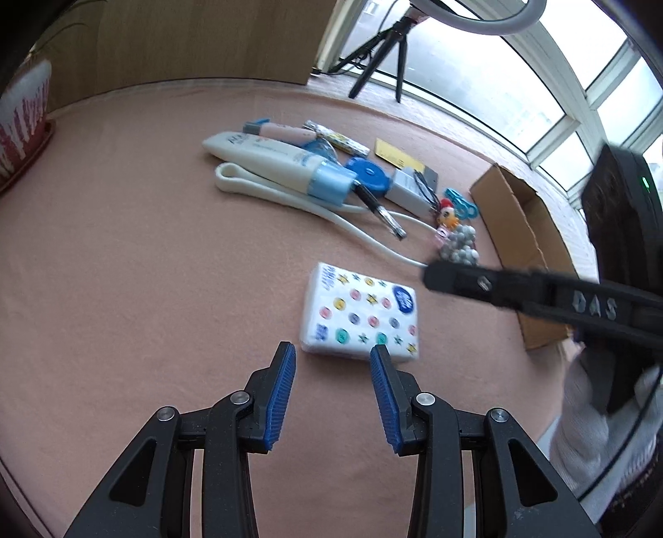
Looking from the camera, how much further away is point (x=319, y=105) than the pink cloth at (x=145, y=248)? Roughly is fine. 0.15 m
In terms of distance from the camera, by what margin does point (x=437, y=124) exceed point (x=243, y=301)? Roughly is fine. 0.29 m
Please identify which of point (x=419, y=206) and the tissue pack at (x=361, y=314) is nearest the camera. The tissue pack at (x=361, y=314)
How far back from the lens is point (x=327, y=318)? Roughly is fine. 0.14 m
Work out how far point (x=142, y=217) is from the camera's viewpoint. Roughly is fine. 0.15 m
How far away from the viewer does point (x=339, y=426) sit? Roughly is fine. 0.14 m
How long would a straight line from the pink cloth at (x=145, y=248) to point (x=339, y=426) be? Roughly is fine. 0.17 m
